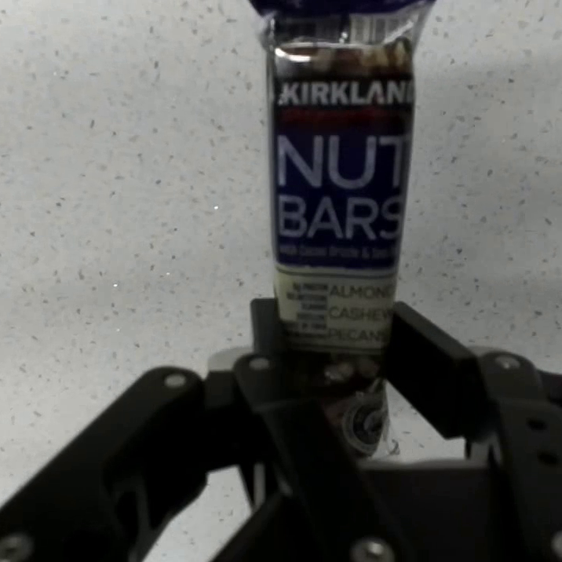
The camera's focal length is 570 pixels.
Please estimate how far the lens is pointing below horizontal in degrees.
68
